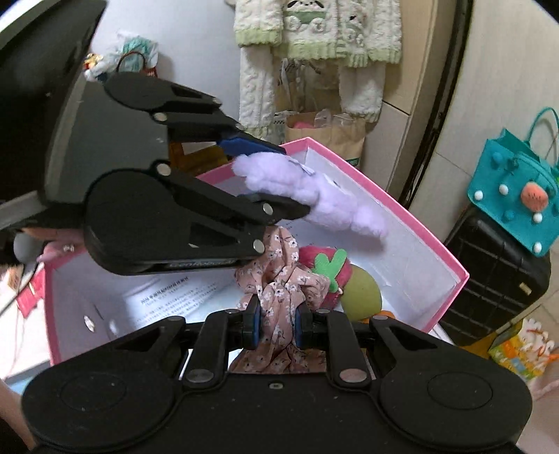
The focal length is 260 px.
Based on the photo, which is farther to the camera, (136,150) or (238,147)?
(238,147)

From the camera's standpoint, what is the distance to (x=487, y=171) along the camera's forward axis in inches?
18.30

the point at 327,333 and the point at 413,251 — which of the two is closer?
the point at 327,333

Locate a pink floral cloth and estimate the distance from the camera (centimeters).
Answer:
[279, 279], 13.5 centimeters

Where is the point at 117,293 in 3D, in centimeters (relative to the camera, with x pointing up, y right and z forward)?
(-5.5, -16.8, 23.9)

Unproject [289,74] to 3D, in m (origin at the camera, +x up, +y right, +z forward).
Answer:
(0.851, 0.070, 1.124)

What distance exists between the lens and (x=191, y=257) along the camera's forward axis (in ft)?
0.333

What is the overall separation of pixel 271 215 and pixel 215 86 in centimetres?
131.9

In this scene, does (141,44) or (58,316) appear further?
(141,44)

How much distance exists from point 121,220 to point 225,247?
0.156 feet

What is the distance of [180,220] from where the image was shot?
4.12 inches

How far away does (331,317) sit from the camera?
3.68 inches

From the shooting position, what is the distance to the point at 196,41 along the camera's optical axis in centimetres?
91.5

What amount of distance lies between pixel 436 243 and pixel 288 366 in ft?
0.482

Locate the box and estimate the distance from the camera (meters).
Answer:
[433,241], 0.178 meters

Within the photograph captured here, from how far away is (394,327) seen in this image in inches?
3.30

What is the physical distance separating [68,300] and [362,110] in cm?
108.1

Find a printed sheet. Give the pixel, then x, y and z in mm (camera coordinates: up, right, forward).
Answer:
(171, 301), at (-62, -110, 255)

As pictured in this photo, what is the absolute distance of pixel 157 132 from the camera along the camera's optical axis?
0.114 meters

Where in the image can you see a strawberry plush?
[326, 268]

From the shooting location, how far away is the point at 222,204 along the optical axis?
0.123 m
